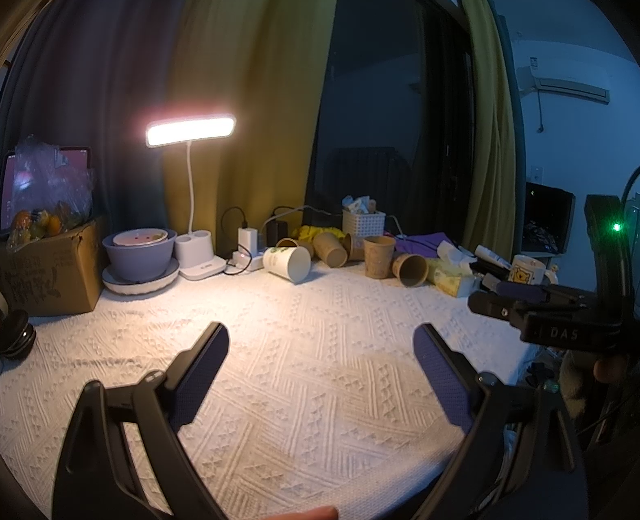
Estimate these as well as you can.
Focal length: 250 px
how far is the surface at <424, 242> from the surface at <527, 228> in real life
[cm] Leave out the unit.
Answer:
131.4
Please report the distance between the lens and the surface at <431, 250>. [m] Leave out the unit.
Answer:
0.631
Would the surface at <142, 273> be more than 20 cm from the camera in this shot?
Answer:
Yes
